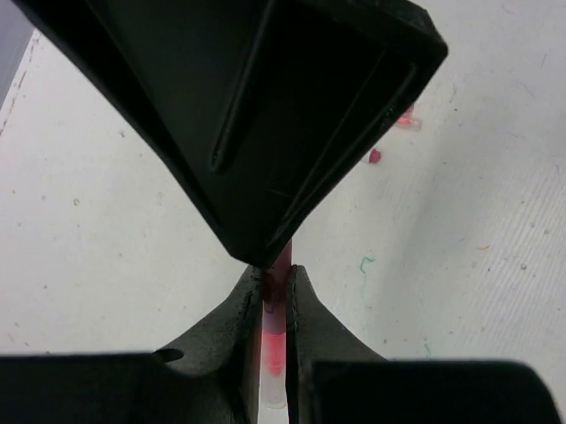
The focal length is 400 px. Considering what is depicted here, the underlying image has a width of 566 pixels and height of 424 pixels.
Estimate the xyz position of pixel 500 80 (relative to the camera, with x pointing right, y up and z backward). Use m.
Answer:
(0.179, 0.108, -0.311)

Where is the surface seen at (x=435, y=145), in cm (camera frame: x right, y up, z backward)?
(12.8, 5.6, -32.3)

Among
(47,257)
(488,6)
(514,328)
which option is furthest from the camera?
(47,257)

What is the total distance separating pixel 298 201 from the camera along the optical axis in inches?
3.54

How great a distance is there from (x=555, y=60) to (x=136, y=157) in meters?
0.394

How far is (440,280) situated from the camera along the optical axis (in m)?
0.313

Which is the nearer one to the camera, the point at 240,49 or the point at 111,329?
the point at 240,49

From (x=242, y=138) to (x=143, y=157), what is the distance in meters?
0.362

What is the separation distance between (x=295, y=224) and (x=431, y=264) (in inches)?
9.92

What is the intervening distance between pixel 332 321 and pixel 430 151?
0.883ft

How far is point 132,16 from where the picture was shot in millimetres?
72

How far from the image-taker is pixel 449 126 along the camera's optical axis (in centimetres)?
32.1

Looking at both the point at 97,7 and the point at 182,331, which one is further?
the point at 182,331

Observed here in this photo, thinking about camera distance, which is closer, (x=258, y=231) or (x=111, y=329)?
(x=258, y=231)

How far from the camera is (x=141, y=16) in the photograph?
72 millimetres

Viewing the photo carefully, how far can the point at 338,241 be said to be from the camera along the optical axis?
34.3 centimetres

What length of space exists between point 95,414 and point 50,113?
1.695ft

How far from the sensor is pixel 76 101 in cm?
45.2

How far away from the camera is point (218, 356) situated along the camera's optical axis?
70 millimetres

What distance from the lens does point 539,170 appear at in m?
0.296

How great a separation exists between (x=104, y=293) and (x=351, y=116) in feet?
1.343

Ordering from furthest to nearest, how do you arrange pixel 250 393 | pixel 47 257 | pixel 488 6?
pixel 47 257 > pixel 488 6 > pixel 250 393

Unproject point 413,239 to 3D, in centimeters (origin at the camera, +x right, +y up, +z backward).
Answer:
(10.8, -2.3, -32.3)
